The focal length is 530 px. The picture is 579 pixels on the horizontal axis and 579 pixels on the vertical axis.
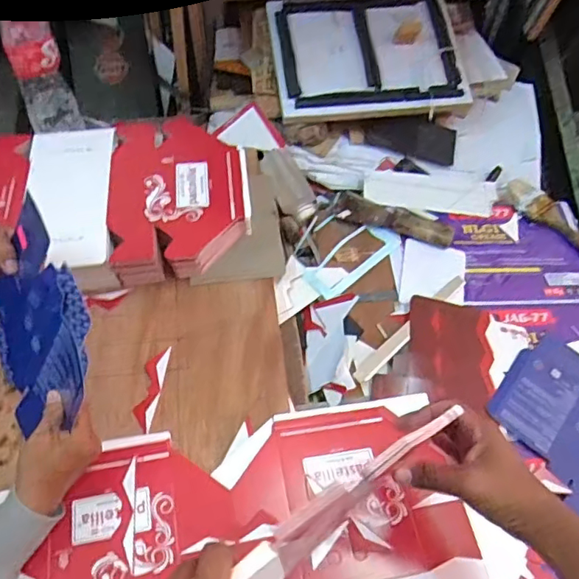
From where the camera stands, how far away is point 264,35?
3.327ft

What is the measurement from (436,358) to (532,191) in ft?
1.32

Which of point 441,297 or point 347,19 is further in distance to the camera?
point 347,19

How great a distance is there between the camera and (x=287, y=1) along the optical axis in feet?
3.34

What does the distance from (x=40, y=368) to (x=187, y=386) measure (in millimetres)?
184

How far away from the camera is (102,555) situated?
57.9cm

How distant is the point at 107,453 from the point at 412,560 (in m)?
0.38

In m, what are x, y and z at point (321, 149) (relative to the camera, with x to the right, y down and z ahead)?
(0.059, -0.260, 1.001)

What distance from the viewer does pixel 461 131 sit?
1038 millimetres

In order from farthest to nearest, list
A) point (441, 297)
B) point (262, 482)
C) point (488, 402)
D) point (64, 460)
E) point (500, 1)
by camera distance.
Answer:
point (500, 1)
point (441, 297)
point (488, 402)
point (262, 482)
point (64, 460)

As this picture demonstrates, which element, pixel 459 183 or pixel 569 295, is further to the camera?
pixel 459 183

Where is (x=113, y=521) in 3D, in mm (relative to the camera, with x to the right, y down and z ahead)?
(-201, 264, 597)

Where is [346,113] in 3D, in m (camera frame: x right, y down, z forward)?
(0.101, -0.313, 0.963)

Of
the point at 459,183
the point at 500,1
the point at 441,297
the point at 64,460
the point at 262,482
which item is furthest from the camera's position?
the point at 500,1

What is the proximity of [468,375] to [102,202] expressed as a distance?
22.69 inches

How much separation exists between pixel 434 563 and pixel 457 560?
0.087 ft

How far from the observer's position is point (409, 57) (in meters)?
1.01

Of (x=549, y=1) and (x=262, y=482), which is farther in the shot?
(x=549, y=1)

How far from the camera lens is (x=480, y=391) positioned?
728 mm

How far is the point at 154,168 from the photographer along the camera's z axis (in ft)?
2.71

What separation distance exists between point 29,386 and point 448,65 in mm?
882

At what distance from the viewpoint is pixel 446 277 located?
83.9 cm

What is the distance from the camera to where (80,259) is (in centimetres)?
71.2
